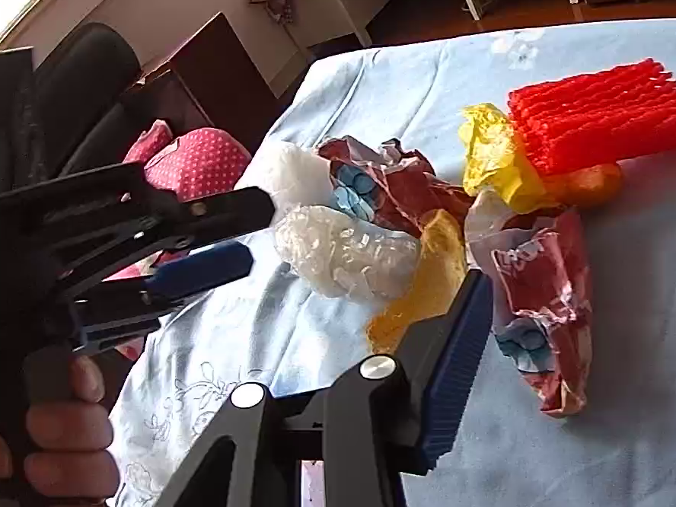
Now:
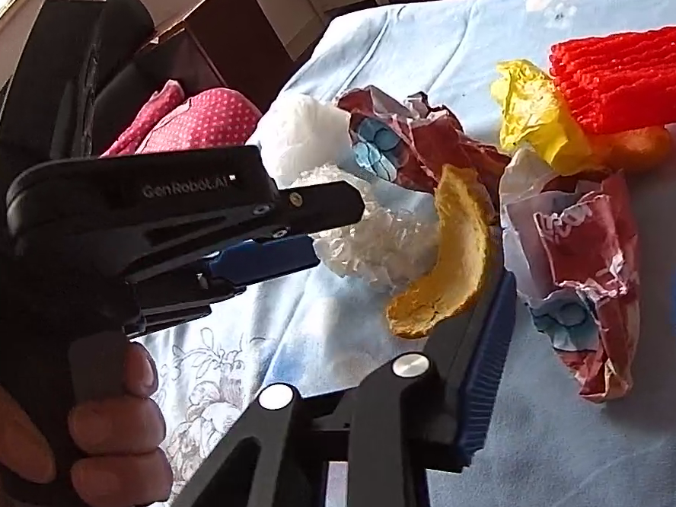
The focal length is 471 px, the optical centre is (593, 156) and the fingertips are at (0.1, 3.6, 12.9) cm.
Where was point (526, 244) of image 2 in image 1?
[488, 277]
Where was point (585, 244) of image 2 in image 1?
[538, 277]
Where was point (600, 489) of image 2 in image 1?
[563, 495]
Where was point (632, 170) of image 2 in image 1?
[585, 205]
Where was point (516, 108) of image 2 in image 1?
[478, 152]
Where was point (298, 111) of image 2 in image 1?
[283, 158]
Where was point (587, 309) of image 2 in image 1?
[544, 334]
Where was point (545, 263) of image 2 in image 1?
[504, 295]
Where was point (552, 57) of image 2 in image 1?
[509, 103]
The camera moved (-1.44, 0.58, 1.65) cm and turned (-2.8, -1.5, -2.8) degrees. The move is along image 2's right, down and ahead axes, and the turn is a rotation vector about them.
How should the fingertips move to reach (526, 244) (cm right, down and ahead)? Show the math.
In image 1: (488, 277)
Lens distortion: too large to triangulate
Depth by eye ≈ 15.5 cm
Right of the camera = (x - centre x) × depth / focal length = (526 - 593) × 15.5 / 471 = -2.2 cm
Down from the camera = (y - centre y) × depth / focal length = (244 - 156) × 15.5 / 471 = 2.9 cm
Offset = (right, down, depth) - fingertips = (-2.2, 2.9, 15.5) - (0.1, 3.6, 12.9) = (-2.3, -0.7, 2.6) cm
If I closed now, would that point be between the fingertips? no
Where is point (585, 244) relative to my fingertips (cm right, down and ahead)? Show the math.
In image 1: (538, 277)
Lens distortion: small
Corrected for the turn = (538, 277) rotated by (2.8, 1.5, 2.8) degrees = (546, 250)
Parallax in x = 546 - 585 = -39 px
Pixels from centre = 546 - 593 = -47 px
Depth = (focal length × move right - pixels from centre × move ahead) / parallax = (471 × (-1.44) - (-47) × 1.65) / (-39) = (-678.24 - (-77.55)) / (-39) = -600.69 / (-39) = 15.4 cm
Right of the camera = (x - centre x) × depth / focal length = (585 - 593) × 15.4 / 471 = -0.3 cm
Down from the camera = (y - centre y) × depth / focal length = (244 - 156) × 15.4 / 471 = 2.9 cm
Offset = (right, down, depth) - fingertips = (-0.3, 2.9, 15.4) - (0.1, 3.6, 12.9) = (-0.4, -0.7, 2.5) cm
If I closed now, would that point be between the fingertips? no
